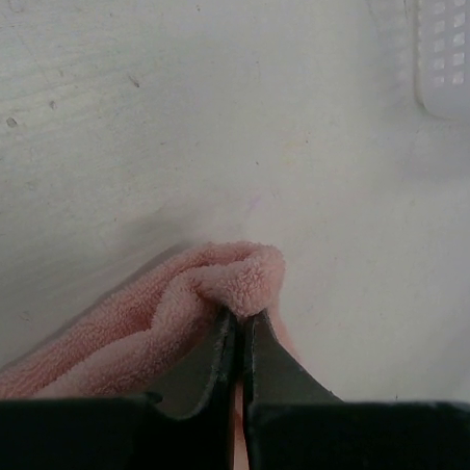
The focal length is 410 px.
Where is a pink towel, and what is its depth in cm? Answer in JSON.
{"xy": [135, 334], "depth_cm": 13.9}
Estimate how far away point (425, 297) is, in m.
0.318
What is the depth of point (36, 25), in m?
0.124
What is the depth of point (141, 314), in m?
0.148
